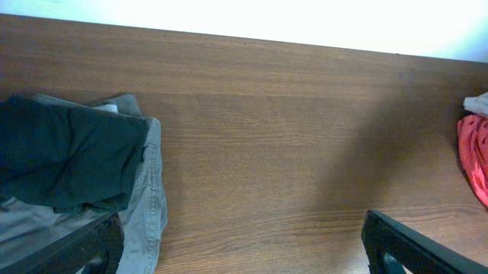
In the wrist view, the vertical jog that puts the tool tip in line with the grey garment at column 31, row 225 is fifteen centimetres down.
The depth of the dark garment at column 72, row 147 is thirty centimetres.
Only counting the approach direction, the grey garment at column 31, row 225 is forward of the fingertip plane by fourteen centimetres.
